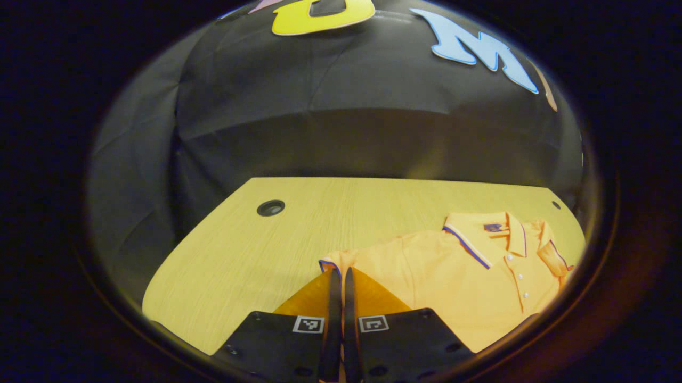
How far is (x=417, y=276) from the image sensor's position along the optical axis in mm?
162

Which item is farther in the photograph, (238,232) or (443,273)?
(238,232)

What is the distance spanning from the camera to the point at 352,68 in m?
0.273

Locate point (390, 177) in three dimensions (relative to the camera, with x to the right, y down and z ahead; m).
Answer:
(0.120, -0.050, 0.397)

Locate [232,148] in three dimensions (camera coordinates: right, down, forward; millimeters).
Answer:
(-327, -163, 418)

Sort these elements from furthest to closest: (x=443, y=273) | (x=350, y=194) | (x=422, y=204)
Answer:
(x=350, y=194) > (x=422, y=204) > (x=443, y=273)

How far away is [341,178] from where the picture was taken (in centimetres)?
39.8

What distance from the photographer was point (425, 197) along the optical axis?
0.313 meters

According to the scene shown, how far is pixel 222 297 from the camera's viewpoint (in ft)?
0.421

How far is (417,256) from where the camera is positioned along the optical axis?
0.615ft

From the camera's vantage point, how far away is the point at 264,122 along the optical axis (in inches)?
14.45

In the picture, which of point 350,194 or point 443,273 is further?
point 350,194

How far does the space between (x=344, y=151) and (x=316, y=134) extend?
3.12 inches

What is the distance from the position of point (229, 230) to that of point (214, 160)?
0.373m

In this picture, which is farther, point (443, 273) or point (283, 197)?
point (283, 197)

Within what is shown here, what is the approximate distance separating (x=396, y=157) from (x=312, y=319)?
0.375 metres

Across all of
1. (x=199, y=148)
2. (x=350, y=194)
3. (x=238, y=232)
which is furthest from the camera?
(x=199, y=148)

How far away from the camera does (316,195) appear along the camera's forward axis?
340mm

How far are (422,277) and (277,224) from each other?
22.9 cm

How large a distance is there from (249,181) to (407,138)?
418 mm

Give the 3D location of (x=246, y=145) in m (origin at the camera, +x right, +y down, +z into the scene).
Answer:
(-0.264, -0.161, 0.408)

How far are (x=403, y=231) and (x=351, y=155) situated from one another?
23.3 cm

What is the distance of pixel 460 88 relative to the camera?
0.242m
